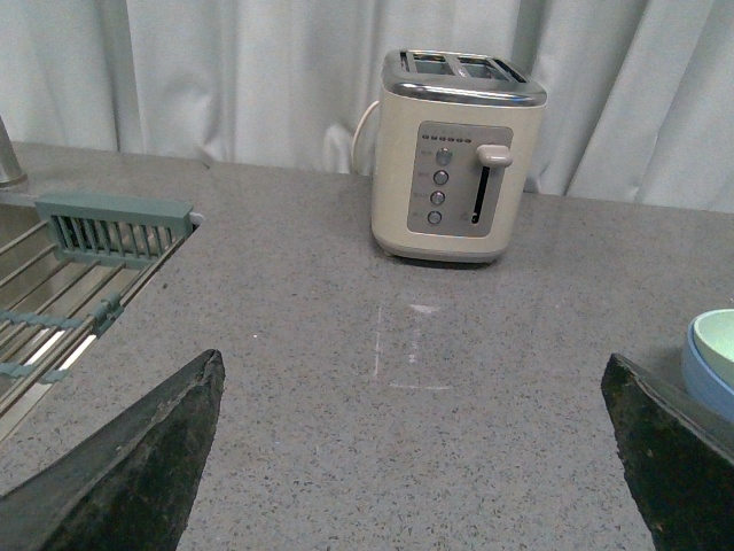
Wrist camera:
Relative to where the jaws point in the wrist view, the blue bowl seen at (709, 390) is 6.0 inches down.
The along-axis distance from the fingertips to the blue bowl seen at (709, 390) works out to 5.9 inches.
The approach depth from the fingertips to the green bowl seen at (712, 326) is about 8.7 inches.
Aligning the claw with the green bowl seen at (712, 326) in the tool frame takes 10.7 inches to the right and 5.8 inches down.
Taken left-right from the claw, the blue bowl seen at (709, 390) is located 8.8 inches to the right.
